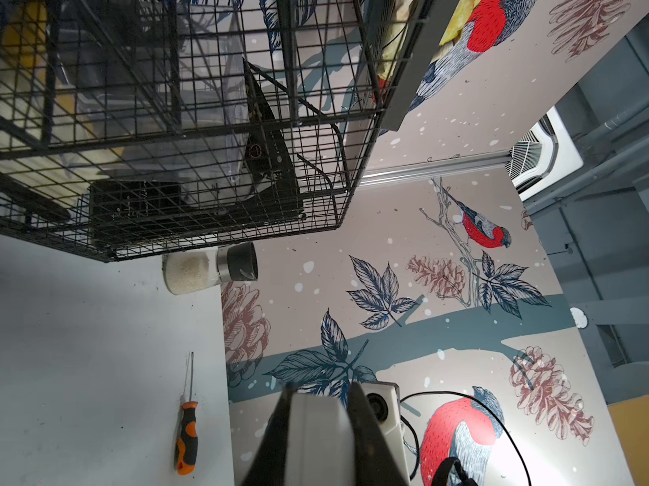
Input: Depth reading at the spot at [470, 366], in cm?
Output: 73.6 centimeters
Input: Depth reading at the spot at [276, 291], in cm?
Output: 76.5 centimeters
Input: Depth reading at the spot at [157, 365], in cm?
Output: 35.5 centimeters
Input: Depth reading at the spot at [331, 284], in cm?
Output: 77.7 centimeters
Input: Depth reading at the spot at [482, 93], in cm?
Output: 64.1 centimeters
